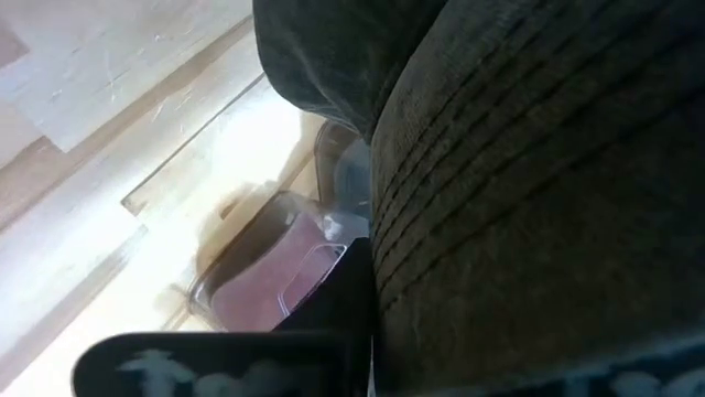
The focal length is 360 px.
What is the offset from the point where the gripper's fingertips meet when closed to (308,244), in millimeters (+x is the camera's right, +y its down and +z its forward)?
(-55, 29, 266)

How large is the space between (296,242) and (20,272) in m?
0.220

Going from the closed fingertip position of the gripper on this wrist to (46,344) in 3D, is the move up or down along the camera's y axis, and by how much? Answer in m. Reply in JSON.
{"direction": "down", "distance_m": 0.066}

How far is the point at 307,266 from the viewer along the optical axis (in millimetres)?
368

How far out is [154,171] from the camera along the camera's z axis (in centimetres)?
22.1

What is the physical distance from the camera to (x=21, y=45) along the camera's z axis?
0.141m

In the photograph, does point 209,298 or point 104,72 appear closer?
point 104,72

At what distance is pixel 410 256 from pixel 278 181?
297 millimetres

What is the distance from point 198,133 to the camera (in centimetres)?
24.0

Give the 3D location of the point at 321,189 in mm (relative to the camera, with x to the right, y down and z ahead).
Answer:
(-36, -11, 427)

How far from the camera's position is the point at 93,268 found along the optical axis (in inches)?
8.30

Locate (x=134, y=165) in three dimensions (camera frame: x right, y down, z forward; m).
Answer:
(-0.126, -0.019, 0.207)

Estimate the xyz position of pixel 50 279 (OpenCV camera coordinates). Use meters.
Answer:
(-0.161, 0.043, 0.190)

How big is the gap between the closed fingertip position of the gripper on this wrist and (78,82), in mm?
163

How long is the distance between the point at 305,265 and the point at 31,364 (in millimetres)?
215

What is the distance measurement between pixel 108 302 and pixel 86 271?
0.035m

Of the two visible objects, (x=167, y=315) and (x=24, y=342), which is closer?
(x=24, y=342)

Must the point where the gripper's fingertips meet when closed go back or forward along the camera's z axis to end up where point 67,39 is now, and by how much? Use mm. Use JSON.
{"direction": "forward", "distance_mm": 44}

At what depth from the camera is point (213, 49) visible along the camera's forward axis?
0.729ft

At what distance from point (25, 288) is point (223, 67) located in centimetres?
16.4

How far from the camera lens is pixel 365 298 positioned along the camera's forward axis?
0.072m

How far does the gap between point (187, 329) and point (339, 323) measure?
1.031 ft

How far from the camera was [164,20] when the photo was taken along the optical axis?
187mm

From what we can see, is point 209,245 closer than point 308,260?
Yes

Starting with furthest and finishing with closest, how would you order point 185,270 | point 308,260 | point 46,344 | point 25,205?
point 308,260, point 185,270, point 46,344, point 25,205

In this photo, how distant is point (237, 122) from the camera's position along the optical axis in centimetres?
26.9

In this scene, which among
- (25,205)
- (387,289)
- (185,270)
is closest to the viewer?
(387,289)
